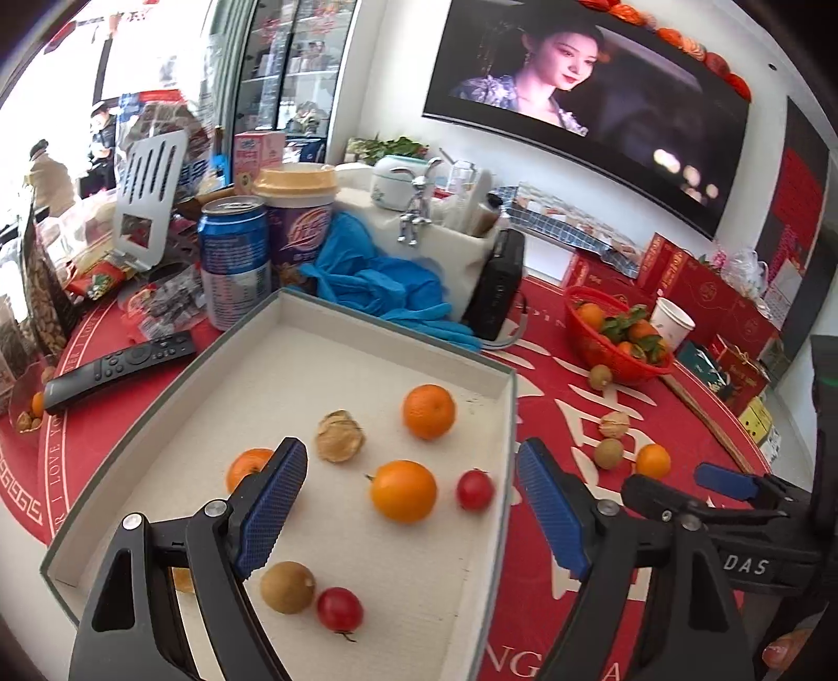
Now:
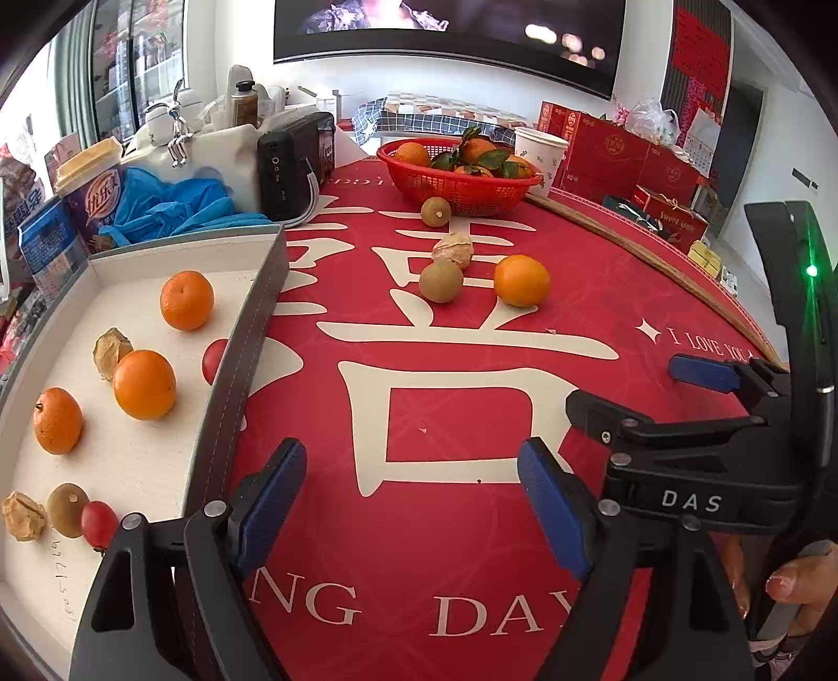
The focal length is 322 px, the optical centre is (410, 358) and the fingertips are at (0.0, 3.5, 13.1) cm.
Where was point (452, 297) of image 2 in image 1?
[613, 467]
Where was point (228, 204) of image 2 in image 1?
[448, 310]
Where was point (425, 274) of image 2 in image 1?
[603, 447]
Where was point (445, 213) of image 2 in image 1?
[607, 382]
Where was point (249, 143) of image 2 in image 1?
[481, 260]
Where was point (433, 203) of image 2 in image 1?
[602, 371]
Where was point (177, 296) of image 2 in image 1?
[431, 410]
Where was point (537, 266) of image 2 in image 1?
[665, 455]
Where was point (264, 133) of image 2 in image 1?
[495, 256]
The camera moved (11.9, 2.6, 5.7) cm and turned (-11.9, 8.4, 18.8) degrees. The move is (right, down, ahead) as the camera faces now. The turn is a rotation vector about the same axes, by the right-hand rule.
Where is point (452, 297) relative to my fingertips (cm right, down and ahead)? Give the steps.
Same point in image 1: (613, 467)
Lens distortion: too large to triangulate
Depth by eye ≈ 18.7 cm
Right of the camera = (x − centre x) × depth ÷ focal length = (452 − 410) × 18.7 ÷ 322 = 2.4 cm
Down from the camera = (y − centre y) × depth ÷ focal length = (297 − 358) × 18.7 ÷ 322 = -3.5 cm
Offset = (right, down, depth) − fingertips = (2.4, -3.5, 18.7) − (0.0, 3.5, 13.1) = (2.4, -7.0, 5.6) cm
If I closed now, would that point be between the fingertips? no
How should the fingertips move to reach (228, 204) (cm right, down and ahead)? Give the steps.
Same point in image 1: (448, 310)
Lens distortion: too large to triangulate
Depth by eye ≈ 21.3 cm
Right of the camera ≈ -15.1 cm
Down from the camera ≈ -12.7 cm
Offset = (right, down, depth) − fingertips = (-15.1, -12.7, 21.3) − (0.0, 3.5, 13.1) = (-15.1, -16.2, 8.2) cm
If I closed now, would that point be between the fingertips? no
